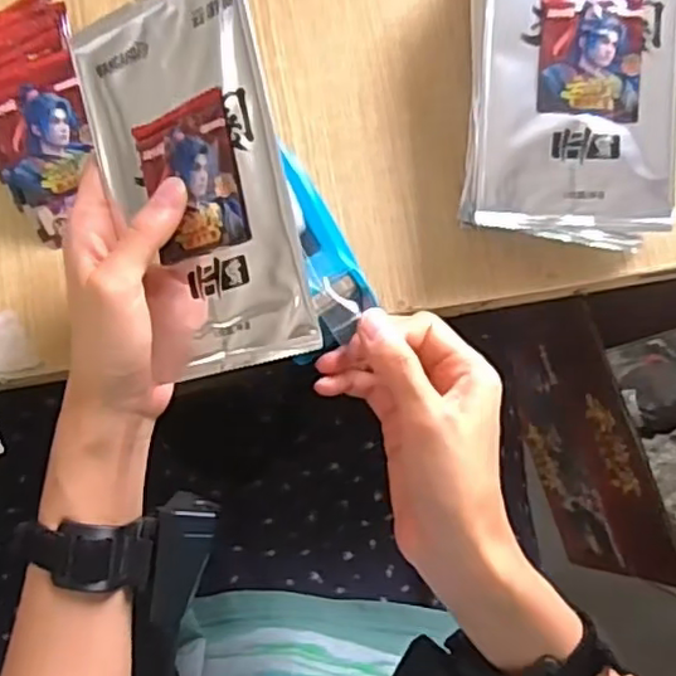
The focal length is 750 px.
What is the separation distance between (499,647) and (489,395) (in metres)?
0.127

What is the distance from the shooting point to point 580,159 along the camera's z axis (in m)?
0.419

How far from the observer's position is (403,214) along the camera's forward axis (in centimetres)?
44.5

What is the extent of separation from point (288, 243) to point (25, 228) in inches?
7.07

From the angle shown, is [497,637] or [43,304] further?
[43,304]

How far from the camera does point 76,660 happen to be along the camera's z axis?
355 millimetres

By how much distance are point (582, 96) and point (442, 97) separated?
0.259 ft

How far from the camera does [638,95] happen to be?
42.4 cm

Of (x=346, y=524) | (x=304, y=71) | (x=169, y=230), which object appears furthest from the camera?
(x=346, y=524)

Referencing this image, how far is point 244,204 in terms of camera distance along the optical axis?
346mm

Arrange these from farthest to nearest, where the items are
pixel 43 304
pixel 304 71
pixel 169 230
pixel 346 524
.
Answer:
pixel 346 524
pixel 304 71
pixel 43 304
pixel 169 230

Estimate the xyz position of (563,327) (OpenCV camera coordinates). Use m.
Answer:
(0.266, -0.006, 0.927)

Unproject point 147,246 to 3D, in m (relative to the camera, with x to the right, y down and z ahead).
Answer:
(-0.089, -0.041, 0.347)

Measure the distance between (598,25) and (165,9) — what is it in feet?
0.735

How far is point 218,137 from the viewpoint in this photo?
34.9 cm

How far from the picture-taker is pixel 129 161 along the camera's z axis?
15.07 inches

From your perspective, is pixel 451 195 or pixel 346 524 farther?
pixel 346 524

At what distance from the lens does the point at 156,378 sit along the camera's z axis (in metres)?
0.380

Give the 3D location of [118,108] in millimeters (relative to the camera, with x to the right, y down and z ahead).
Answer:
(-110, -111, 377)

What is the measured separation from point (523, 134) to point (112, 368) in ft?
0.810

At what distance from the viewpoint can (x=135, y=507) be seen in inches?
15.26

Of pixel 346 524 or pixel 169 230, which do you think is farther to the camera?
pixel 346 524

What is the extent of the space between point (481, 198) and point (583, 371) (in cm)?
56.3
